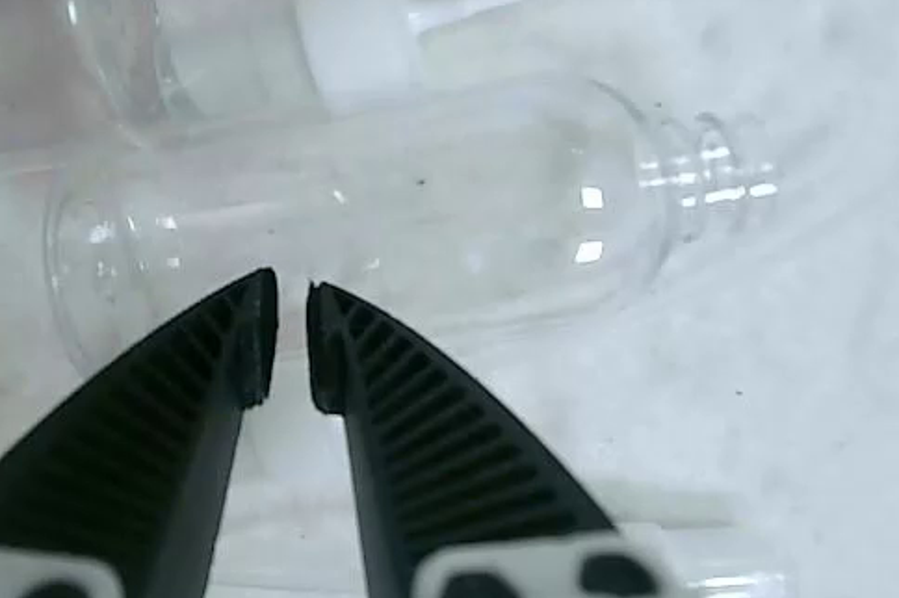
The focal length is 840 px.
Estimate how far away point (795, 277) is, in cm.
15.6
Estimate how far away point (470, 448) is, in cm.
10.0
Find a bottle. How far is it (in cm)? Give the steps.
Position in the image: (532, 199)
Endpoints: (46, 273), (772, 165)
Size in pixels = √((772 - 46)² + (273 - 165)²) = 734 px
True size ≈ 13.5 cm
Distance = focal length × true size / size in pixels = 840 × 13.5 / 734 = 15.4 cm
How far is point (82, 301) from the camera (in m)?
0.164
